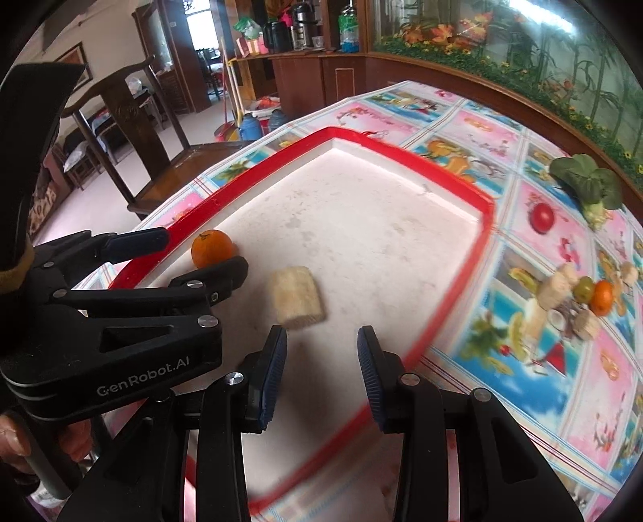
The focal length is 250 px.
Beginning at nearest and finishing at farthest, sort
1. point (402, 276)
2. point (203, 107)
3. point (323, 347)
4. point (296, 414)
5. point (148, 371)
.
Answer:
point (148, 371), point (296, 414), point (323, 347), point (402, 276), point (203, 107)

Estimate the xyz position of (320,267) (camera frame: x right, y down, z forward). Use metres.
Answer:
(0.000, -0.001, 0.177)

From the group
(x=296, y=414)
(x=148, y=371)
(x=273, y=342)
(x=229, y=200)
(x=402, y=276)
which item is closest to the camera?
(x=148, y=371)

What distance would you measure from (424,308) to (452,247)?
2.42 inches

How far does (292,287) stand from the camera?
0.14 meters

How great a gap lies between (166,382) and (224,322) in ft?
0.33

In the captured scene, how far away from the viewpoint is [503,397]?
112 millimetres

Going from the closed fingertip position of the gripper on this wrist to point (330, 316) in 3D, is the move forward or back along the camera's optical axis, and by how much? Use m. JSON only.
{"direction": "forward", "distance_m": 0.027}

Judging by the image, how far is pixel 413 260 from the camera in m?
0.17

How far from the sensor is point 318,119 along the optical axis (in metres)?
0.31

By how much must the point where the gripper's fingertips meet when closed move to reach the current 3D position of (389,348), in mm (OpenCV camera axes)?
(41, 13, 12)

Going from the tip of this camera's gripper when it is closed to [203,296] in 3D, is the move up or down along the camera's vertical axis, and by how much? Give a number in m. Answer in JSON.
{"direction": "up", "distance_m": 0.025}

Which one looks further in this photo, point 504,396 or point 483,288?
point 483,288

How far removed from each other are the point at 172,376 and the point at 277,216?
168 millimetres

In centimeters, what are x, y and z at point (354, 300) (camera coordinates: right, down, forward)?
(2.3, 2.1, 16.1)

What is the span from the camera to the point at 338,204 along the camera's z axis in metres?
0.21

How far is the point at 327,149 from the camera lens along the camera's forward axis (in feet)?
0.86

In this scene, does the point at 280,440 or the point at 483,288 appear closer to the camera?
the point at 280,440

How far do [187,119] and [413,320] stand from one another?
3.66 metres

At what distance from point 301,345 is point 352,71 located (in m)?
1.41

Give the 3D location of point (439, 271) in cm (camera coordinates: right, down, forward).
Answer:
(8.8, 0.3, 16.7)

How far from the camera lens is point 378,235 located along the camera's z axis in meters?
0.19

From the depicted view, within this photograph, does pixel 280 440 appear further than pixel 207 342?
Yes

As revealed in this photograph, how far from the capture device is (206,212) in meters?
0.20

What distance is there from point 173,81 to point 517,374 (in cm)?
411.1

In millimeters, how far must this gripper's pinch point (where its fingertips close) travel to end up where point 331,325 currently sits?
24

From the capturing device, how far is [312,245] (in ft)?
0.62
